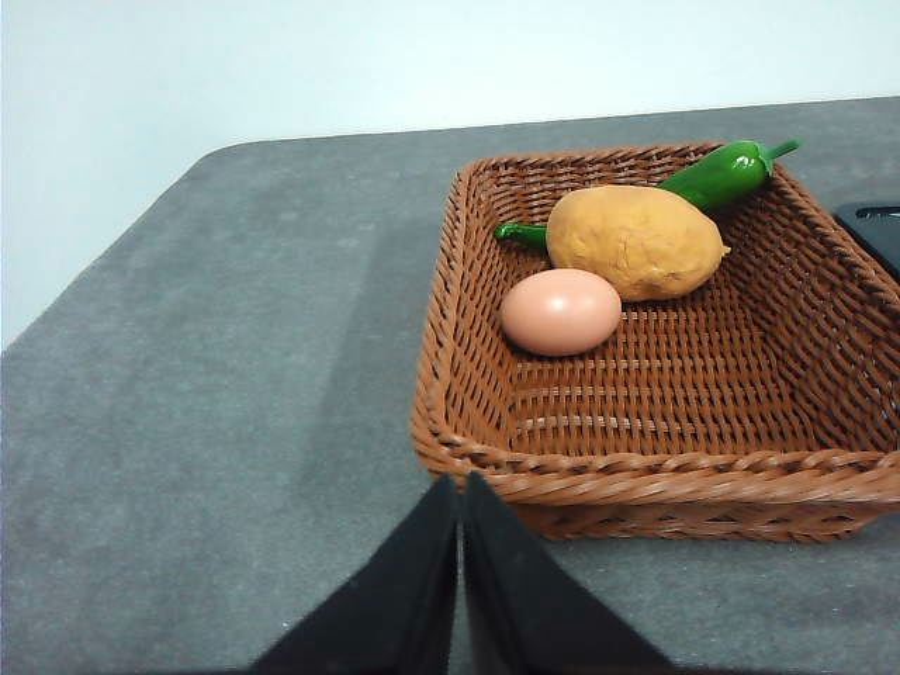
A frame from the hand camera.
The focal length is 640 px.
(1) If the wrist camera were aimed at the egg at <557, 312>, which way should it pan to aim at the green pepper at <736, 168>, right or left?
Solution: Right.
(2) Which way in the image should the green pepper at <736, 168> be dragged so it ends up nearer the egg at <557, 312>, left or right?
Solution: Left.
